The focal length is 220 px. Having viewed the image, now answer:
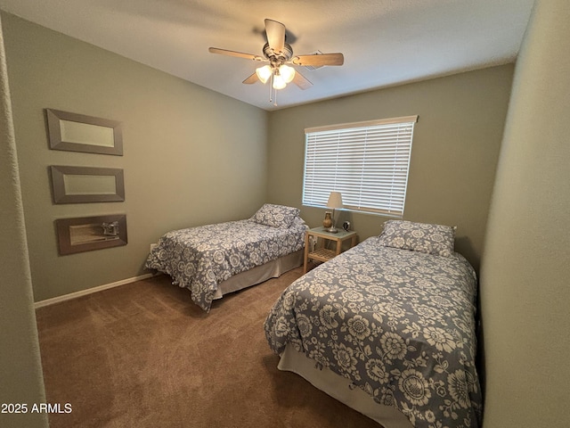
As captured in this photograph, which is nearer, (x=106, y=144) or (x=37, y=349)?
(x=37, y=349)

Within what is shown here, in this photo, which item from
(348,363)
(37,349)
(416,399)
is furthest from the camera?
(348,363)

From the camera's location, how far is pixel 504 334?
2.72ft

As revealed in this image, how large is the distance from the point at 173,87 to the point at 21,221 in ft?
9.28

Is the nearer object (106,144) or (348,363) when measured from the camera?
(348,363)

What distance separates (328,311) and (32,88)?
2998 millimetres

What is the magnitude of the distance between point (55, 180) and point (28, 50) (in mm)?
1086

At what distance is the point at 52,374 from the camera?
1.42 metres

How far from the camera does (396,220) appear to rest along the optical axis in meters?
2.64

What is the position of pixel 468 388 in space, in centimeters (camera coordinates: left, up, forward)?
(-80, -76, 94)

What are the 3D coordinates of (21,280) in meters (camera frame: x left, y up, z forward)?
(0.57, -0.14, 0.47)

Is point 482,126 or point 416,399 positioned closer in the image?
point 416,399

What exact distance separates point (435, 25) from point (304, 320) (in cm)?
234

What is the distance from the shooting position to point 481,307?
147 centimetres

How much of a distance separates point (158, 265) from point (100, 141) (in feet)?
4.79

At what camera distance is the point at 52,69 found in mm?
1943

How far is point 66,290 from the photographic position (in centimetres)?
220

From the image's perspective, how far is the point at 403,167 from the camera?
269 cm

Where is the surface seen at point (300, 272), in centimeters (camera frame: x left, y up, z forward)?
(-23, -85, 318)

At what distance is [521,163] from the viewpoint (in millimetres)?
1075

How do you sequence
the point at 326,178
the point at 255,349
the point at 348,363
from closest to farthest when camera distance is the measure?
1. the point at 348,363
2. the point at 255,349
3. the point at 326,178

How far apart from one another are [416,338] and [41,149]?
10.4ft

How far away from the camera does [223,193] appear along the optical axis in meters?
3.44
